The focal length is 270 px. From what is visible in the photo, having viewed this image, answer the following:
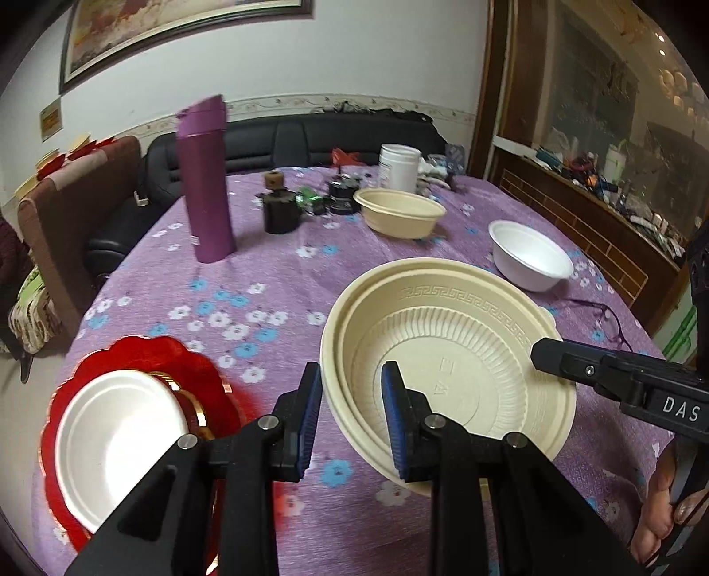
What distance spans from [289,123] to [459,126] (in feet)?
3.96

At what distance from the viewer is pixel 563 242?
44.5 cm

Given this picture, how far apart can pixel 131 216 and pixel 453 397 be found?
154.9 centimetres

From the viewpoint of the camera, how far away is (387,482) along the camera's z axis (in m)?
0.16

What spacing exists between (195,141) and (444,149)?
161.6cm

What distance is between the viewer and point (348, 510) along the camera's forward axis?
14.4 cm

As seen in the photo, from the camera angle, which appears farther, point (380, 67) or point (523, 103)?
point (380, 67)

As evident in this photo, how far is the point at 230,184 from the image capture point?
58.7cm

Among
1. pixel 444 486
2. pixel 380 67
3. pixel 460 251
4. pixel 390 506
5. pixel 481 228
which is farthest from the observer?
pixel 380 67

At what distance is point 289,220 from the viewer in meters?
0.41

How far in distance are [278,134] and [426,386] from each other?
151.0 centimetres

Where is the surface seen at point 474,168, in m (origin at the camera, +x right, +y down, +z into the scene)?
(0.812, -0.876, 1.553)

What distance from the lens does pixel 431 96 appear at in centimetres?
142.6

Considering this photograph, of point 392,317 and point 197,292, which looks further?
point 197,292

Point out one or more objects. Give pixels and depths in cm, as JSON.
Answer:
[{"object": "beige ribbed bowl", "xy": [447, 367], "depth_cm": 17.2}, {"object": "white bowl", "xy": [530, 254], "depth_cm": 39.6}, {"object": "purple flask", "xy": [206, 182], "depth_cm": 28.2}, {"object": "desk", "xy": [266, 284], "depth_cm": 31.7}, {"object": "white jar", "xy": [398, 166], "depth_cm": 50.2}, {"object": "red scalloped plate", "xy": [132, 355], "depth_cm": 17.3}]

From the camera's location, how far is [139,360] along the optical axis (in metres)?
0.17

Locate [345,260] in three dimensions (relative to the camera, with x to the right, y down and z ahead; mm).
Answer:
(-10, -51, 362)

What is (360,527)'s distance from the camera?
135mm
